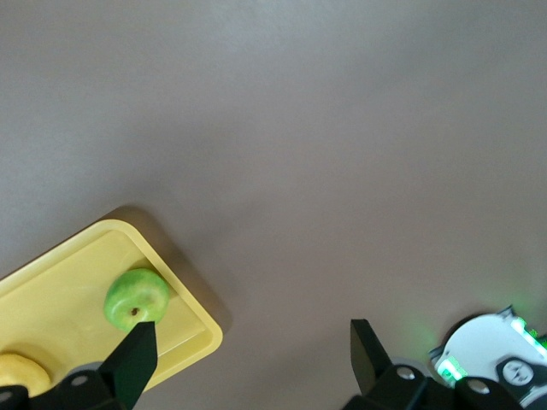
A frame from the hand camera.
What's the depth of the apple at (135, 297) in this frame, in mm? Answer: about 412 millimetres
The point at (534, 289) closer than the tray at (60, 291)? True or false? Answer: false
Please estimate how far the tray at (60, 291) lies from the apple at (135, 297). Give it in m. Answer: about 0.135 metres
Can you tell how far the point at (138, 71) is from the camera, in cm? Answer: about 38.1 centimetres
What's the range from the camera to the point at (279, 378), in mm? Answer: about 602 millimetres
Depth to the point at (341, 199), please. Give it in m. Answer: about 0.489 metres
